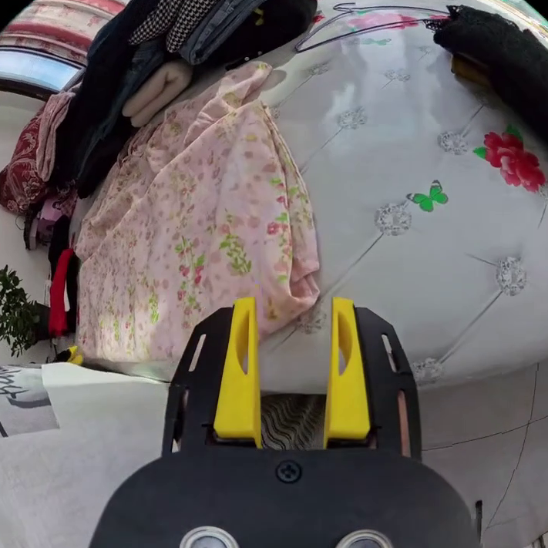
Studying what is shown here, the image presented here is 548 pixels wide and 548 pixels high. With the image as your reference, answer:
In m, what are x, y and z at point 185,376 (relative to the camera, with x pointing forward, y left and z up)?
(0.072, 0.034, -0.038)

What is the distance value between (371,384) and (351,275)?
5.14 inches

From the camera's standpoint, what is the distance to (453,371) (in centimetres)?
13.5

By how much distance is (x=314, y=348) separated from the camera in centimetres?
19.0

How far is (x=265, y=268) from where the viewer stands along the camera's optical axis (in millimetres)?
196

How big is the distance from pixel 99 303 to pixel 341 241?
0.575 meters

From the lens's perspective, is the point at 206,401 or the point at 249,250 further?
the point at 249,250

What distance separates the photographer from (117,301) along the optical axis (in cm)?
38.8

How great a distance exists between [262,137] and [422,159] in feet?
0.560

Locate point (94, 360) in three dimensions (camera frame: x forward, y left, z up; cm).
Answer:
(44.5, 49.8, -21.5)

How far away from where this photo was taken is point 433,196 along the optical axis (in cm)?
16.0

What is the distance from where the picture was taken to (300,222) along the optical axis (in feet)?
0.674

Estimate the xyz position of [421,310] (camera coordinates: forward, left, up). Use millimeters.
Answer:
(151, -122, -26)

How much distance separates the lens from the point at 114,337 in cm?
37.4

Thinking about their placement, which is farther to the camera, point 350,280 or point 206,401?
point 350,280

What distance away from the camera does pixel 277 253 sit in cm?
19.3

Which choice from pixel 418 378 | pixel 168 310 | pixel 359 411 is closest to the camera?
pixel 359 411

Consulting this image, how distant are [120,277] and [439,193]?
53.5 cm

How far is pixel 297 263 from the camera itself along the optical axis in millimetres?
196

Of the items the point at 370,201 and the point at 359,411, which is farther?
the point at 370,201

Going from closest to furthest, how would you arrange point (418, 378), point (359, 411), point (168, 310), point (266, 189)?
point (359, 411), point (418, 378), point (266, 189), point (168, 310)

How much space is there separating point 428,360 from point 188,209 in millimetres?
339

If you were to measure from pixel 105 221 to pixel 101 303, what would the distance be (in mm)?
225
